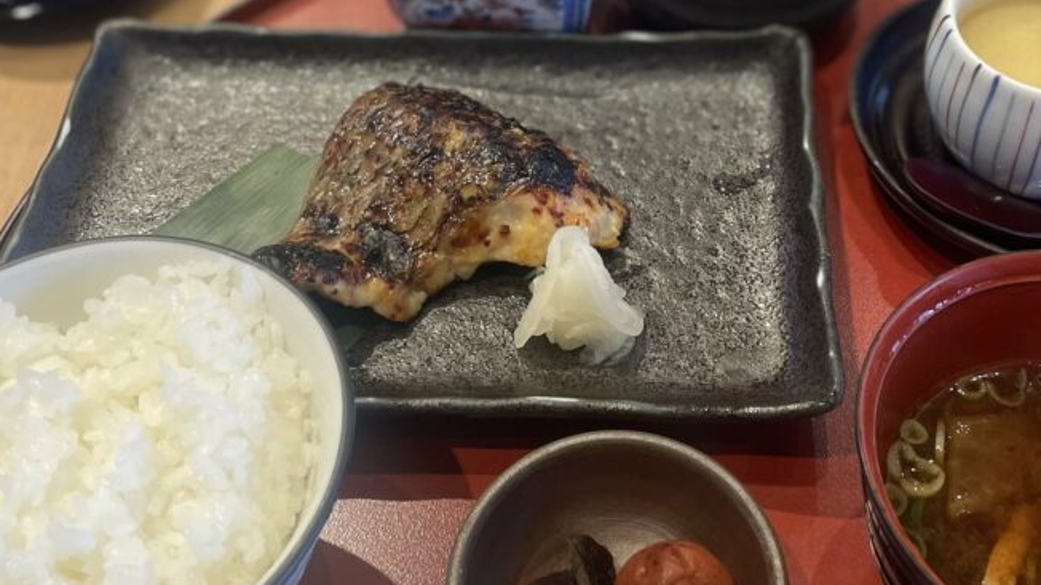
> How long is the black rectangular tray near column 573, row 91?
9.1 in end to end.
> How long is the grilled fish fillet near column 433, row 200?
3.8 in end to end.
> Can you tell how far the grilled fish fillet near column 433, row 200 is from the camera?
That's 18.5 in.
> Depth of the black rectangular tray near column 573, row 91 from the viewer?
The camera is 20.9 in from the black rectangular tray near column 573, row 91.
